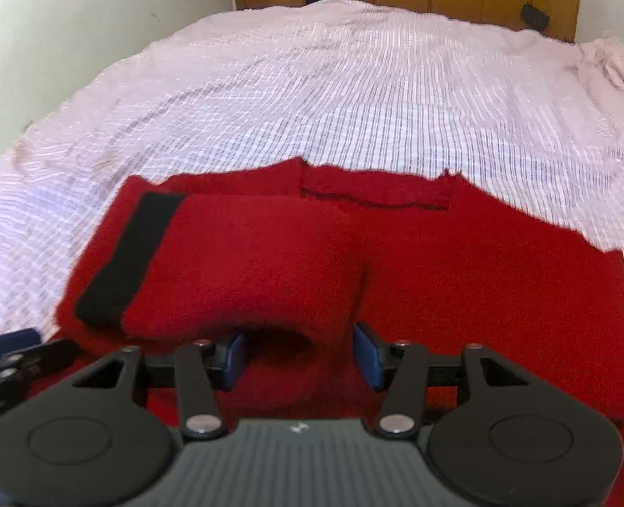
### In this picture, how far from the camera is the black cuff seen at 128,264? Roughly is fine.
The camera is 18 cm from the black cuff seen at 128,264.

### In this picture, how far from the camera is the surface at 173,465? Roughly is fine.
The camera is 4 cm from the surface at 173,465.

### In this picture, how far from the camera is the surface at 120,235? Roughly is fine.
The camera is 20 cm from the surface at 120,235.

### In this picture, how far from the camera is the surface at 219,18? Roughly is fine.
The camera is 102 cm from the surface at 219,18.

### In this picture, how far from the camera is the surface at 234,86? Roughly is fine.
The camera is 45 cm from the surface at 234,86.

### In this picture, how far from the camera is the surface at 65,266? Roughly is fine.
The camera is 23 cm from the surface at 65,266.

